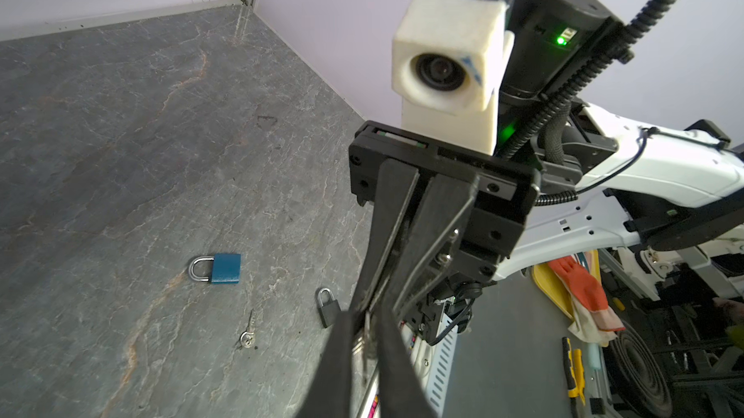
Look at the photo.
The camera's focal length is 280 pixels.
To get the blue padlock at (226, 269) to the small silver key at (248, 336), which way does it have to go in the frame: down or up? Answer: Down.
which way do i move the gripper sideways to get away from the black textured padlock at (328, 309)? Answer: Right.
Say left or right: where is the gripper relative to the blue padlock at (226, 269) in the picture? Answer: Right.
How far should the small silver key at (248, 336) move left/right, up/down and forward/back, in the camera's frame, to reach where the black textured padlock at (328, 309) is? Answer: Right by 9.9 centimeters / up by 0.5 centimeters / forward by 6.2 centimeters.
